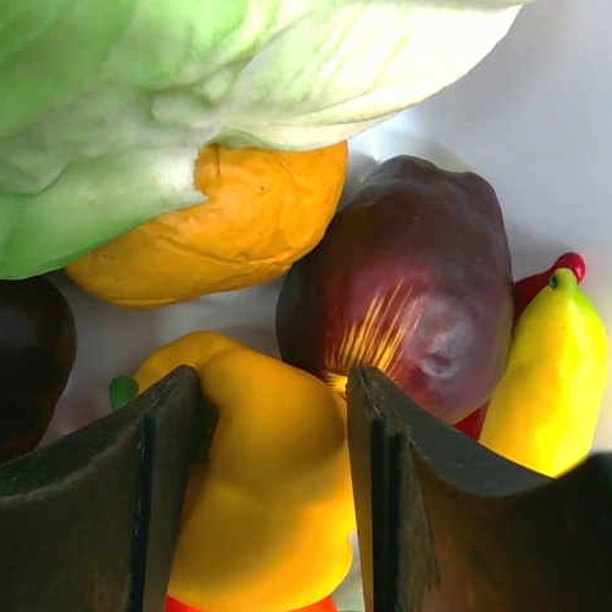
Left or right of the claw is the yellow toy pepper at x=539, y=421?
right

